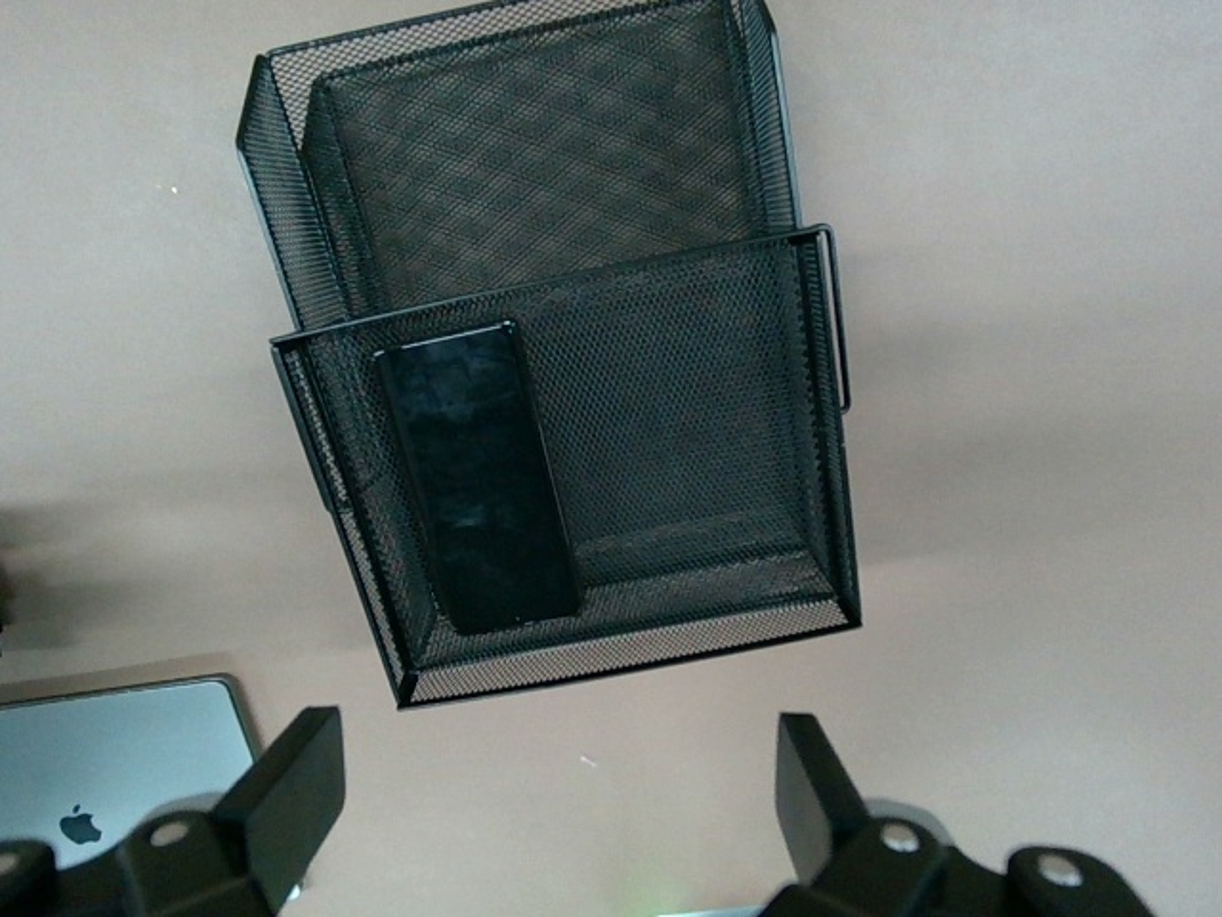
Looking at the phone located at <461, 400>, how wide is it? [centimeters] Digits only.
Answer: 7
